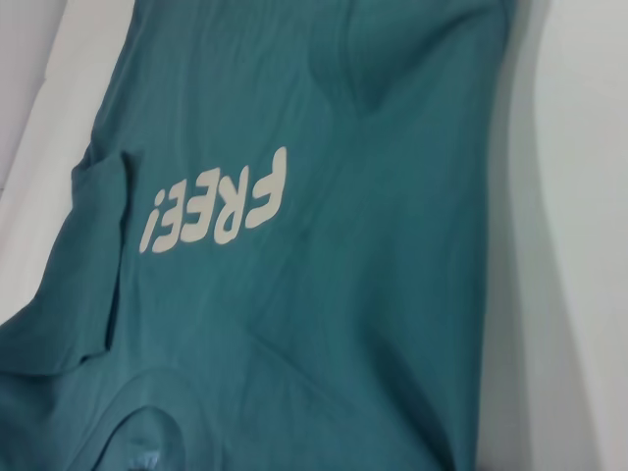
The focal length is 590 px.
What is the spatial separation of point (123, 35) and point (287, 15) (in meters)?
0.368

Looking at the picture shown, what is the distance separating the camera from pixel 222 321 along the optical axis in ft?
1.140

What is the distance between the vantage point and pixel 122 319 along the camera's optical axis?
454 millimetres

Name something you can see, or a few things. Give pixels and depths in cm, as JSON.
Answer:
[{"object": "shirt", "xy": [324, 294], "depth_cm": 29.3}]

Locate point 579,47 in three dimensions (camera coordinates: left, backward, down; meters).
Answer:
(-0.109, -0.252, -0.080)

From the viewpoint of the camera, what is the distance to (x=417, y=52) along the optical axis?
0.964ft

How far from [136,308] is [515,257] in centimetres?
29.1

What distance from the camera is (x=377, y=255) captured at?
28.0 centimetres

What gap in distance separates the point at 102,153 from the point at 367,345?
0.429 m

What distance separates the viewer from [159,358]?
1.267 feet

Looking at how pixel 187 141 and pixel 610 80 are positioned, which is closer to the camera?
pixel 610 80

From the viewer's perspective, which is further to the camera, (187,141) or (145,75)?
(145,75)

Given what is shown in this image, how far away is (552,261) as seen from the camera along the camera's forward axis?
0.791 ft

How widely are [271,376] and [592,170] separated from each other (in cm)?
17.6

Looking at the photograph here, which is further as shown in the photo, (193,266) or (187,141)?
(187,141)

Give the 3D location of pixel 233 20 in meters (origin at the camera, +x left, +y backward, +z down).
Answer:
(0.070, -0.482, -0.176)

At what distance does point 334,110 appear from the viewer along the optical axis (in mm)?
334

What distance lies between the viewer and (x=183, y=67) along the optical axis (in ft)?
1.734
